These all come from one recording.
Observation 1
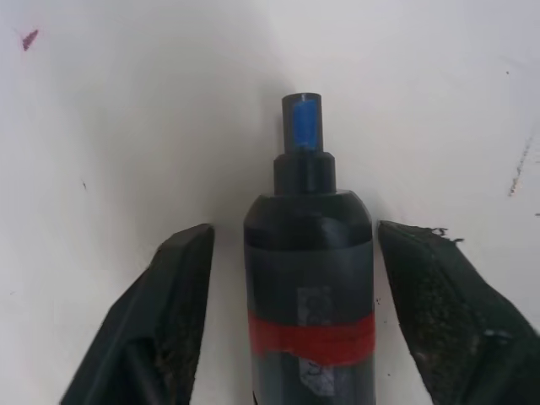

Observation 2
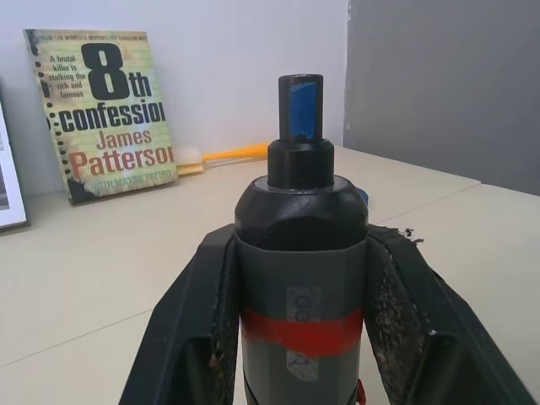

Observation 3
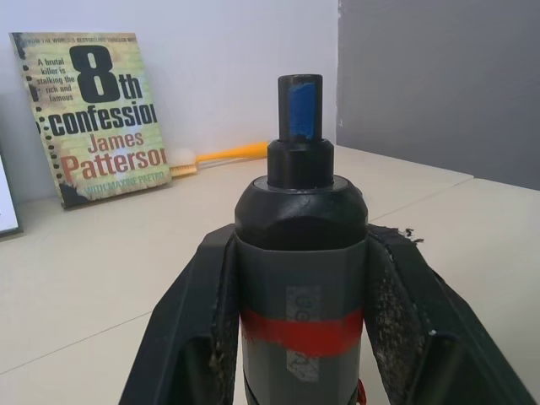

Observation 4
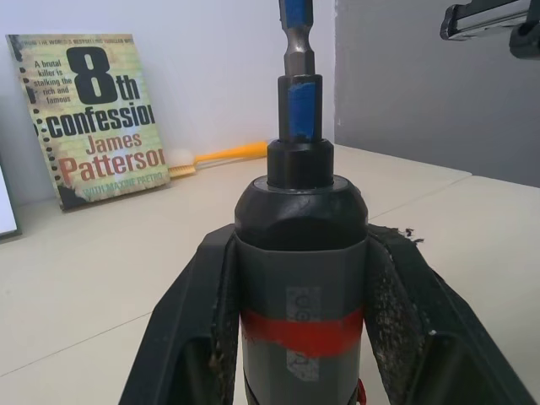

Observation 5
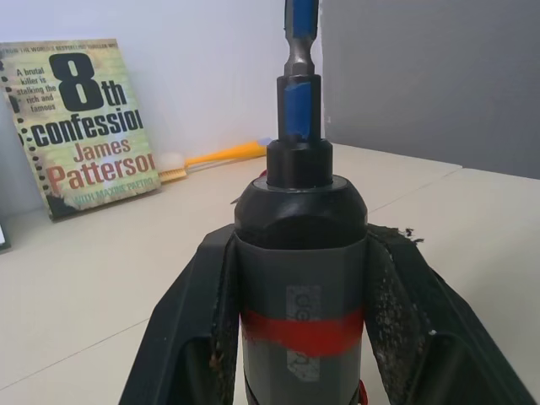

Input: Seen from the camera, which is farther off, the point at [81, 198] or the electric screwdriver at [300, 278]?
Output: the point at [81, 198]
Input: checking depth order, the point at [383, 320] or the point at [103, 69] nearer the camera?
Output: the point at [383, 320]
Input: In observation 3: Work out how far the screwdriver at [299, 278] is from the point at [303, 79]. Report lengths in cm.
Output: 4.4 cm
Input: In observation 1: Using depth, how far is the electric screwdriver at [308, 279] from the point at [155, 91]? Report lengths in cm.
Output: 6.4 cm
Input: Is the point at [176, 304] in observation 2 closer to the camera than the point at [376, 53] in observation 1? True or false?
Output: true
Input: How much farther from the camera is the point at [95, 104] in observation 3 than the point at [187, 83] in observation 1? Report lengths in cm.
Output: 44.9 cm
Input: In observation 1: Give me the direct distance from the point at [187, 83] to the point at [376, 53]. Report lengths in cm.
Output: 5.1 cm
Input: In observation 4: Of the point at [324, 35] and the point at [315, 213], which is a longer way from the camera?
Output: the point at [324, 35]
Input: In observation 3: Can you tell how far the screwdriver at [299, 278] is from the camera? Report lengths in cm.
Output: 7.5 cm
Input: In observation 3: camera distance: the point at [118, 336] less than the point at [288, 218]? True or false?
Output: false
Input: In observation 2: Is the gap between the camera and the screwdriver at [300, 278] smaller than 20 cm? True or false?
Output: true
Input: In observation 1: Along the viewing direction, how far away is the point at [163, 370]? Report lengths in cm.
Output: 6.3 cm
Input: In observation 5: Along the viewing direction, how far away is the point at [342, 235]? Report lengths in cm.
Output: 7.4 cm
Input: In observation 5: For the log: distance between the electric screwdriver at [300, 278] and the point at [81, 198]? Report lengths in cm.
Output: 54.3 cm
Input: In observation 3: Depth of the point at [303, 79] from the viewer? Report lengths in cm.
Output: 7.3 cm
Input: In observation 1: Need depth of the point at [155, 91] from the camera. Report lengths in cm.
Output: 9.0 cm
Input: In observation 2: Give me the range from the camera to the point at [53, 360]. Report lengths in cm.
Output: 21.3 cm
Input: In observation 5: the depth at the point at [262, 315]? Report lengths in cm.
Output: 8.1 cm
